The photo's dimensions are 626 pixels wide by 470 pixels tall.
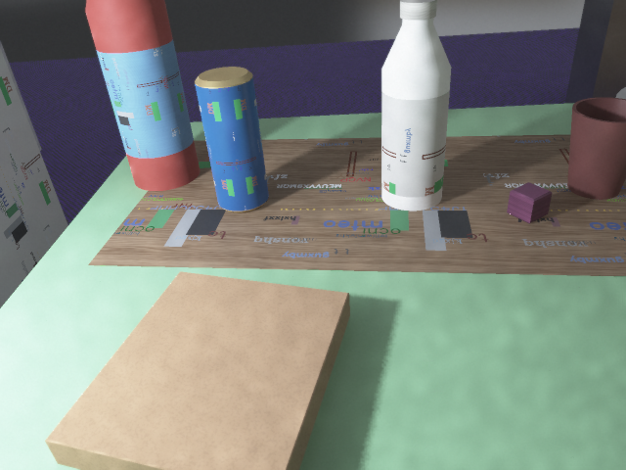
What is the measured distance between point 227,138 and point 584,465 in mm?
369

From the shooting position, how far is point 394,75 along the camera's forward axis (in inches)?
17.69

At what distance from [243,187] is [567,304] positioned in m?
0.301

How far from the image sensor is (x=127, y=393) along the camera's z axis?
0.315 metres

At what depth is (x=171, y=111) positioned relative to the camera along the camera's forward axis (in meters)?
0.549

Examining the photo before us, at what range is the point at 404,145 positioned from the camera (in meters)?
0.477

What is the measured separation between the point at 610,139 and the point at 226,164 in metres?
0.348

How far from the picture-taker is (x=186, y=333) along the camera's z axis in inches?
13.97

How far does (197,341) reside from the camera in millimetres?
348

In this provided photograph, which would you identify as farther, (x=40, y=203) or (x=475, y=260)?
(x=40, y=203)

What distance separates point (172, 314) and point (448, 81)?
30.1 cm

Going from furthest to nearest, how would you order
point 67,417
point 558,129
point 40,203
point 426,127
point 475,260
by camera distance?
1. point 40,203
2. point 558,129
3. point 426,127
4. point 475,260
5. point 67,417

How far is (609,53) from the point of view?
4.986ft

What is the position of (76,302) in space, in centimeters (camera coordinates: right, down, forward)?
(-19.3, 5.5, 42.9)

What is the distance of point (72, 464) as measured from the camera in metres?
0.298

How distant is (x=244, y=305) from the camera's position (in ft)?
1.232

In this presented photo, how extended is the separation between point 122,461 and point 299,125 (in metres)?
0.525

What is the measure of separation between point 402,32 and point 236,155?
0.599 ft

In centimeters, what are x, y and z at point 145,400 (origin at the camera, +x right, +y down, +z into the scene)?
(-9.9, 9.8, 30.9)

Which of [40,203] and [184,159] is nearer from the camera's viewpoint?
[184,159]

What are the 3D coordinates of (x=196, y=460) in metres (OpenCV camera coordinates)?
(-0.061, 0.117, 0.273)

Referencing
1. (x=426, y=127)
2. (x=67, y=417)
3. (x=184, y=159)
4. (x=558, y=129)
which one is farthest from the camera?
(x=558, y=129)
